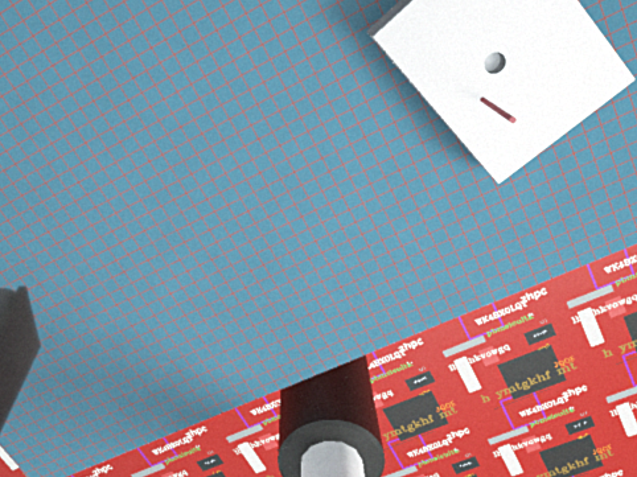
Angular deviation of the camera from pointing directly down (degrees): 25
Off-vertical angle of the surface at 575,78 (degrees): 90
